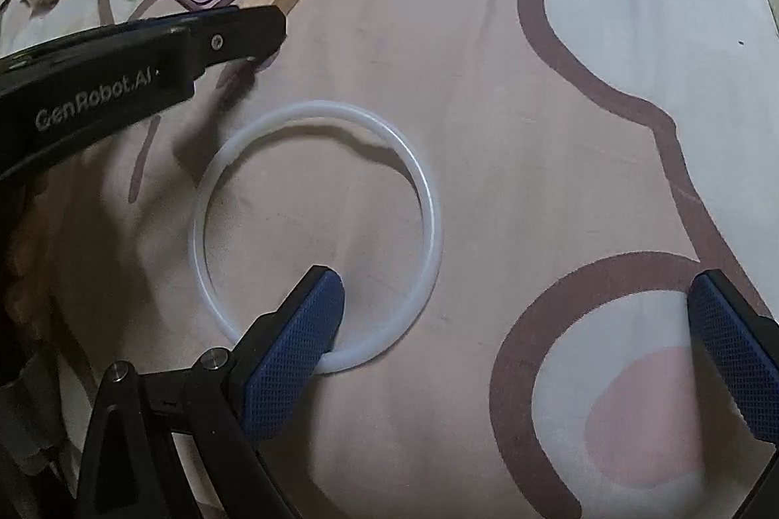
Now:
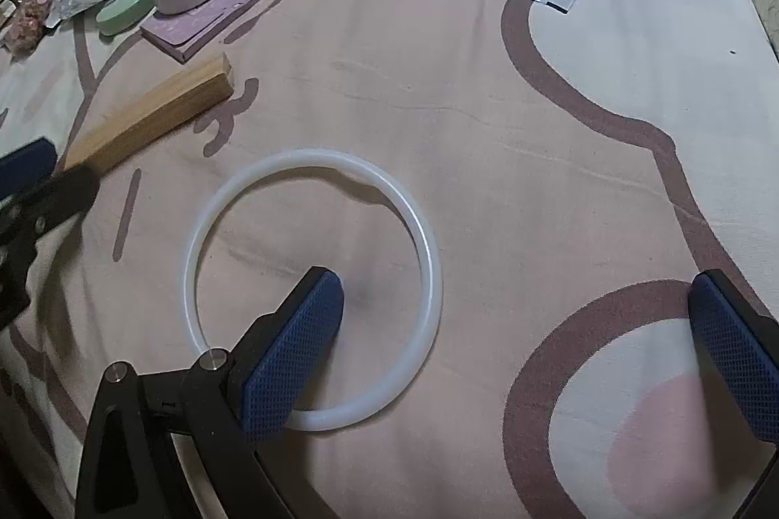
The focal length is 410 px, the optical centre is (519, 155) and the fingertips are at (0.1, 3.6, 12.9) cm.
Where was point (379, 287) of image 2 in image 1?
[381, 241]
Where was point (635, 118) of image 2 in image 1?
[639, 98]
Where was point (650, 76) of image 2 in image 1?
[657, 59]
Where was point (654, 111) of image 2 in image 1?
[658, 93]
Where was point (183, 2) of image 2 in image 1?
out of view
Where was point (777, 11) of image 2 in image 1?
out of view
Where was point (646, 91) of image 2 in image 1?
[652, 74]
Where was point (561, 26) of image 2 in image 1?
[575, 4]
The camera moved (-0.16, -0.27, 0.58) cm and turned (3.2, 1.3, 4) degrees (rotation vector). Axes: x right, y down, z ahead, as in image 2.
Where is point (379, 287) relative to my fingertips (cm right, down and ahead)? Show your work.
Match in image 1: (381, 241)
Lens distortion: too large to triangulate
Estimated depth ≈ 9.9 cm
Right of the camera ≈ -3.7 cm
Down from the camera ≈ 3.5 cm
From the fingertips = (right, down, depth) − fingertips = (-3.7, 3.5, 9.9) − (0.1, 3.6, 12.9) = (-3.8, -0.1, -3.0) cm
Between the fingers? maybe
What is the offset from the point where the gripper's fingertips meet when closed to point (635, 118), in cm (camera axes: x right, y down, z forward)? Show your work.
Match in image 1: (639, 98)
Lens distortion: small
Without the rotation = (639, 98) rotated by (-3.2, -1.3, -4) degrees = (625, 114)
Disparity in x = 625 − 635 = -10 px
Pixels from centre = 625 − 519 = 106 px
Depth = (focal length × move right − pixels from centre × move ahead) / disparity = (410 × (-0.16) − 106 × 0.58) / (-10) = (-65.6 − 61.48) / (-10) = -127.08 / (-10) = 12.7 cm
Right of the camera = (x − centre x) × depth / focal length = (635 − 519) × 12.7 / 410 = 3.6 cm
Down from the camera = (y − centre y) × depth / focal length = (118 − 155) × 12.7 / 410 = -1.1 cm
From the fingertips = (right, down, depth) − fingertips = (3.6, -1.1, 12.7) − (0.1, 3.6, 12.9) = (3.5, -4.7, -0.2) cm
Between the fingers? no
